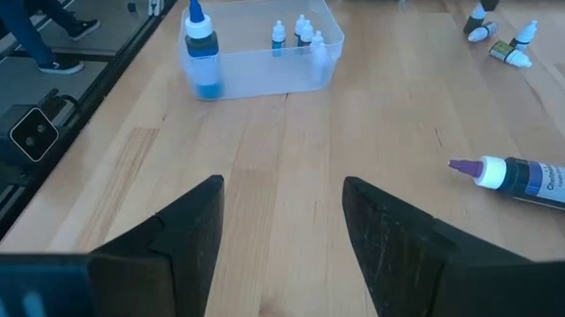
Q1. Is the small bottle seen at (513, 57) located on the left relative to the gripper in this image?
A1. No.

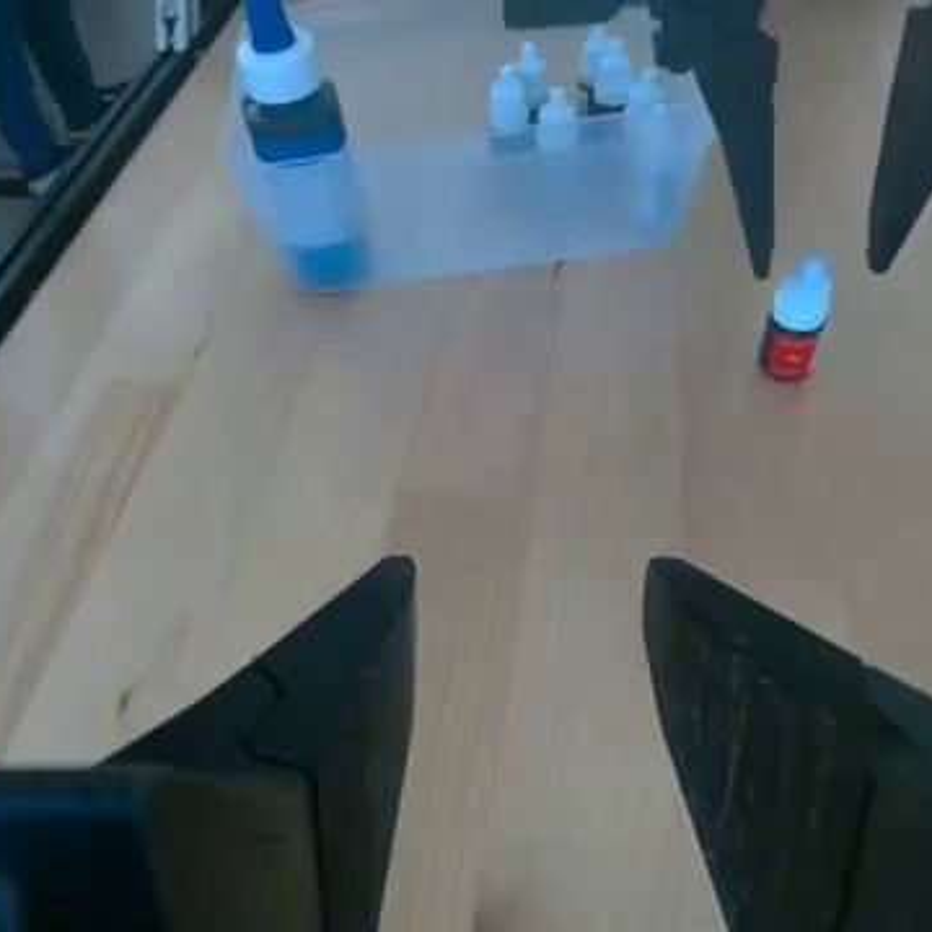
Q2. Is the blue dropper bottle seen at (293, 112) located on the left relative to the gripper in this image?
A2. Yes.

